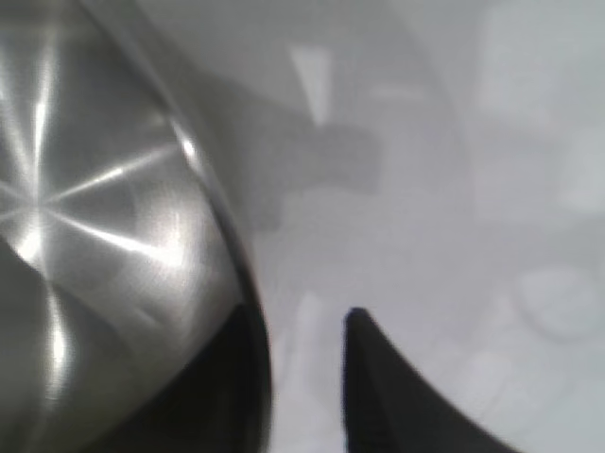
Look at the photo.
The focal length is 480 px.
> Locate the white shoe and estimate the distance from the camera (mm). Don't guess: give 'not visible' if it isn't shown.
not visible
> How much distance separates the camera from pixel [461, 91]? In mm, please. Tell me briefly.
197 millimetres from the camera.
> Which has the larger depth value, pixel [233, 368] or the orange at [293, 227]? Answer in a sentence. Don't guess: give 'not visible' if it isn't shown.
not visible
